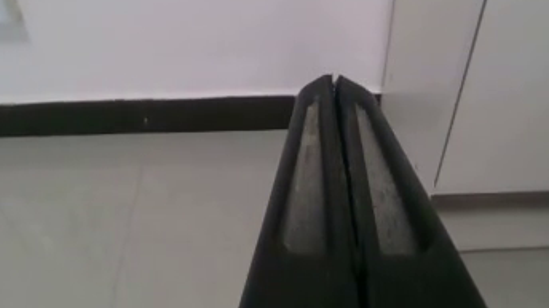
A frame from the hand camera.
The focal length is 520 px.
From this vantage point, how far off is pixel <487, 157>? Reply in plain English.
In this image, the depth of pixel <487, 157> is roughly 0.586 metres.
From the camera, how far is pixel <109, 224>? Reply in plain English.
Pixel <109, 224> is at a depth of 0.758 metres.
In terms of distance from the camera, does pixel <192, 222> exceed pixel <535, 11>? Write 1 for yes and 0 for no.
1
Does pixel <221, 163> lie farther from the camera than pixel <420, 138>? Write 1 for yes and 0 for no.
1
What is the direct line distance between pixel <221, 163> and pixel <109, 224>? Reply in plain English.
In the real scene, pixel <221, 163> and pixel <109, 224> are separated by 0.186 metres, point to point.
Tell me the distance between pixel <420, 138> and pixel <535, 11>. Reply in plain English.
The actual distance between pixel <420, 138> and pixel <535, 11> is close to 0.211 metres.
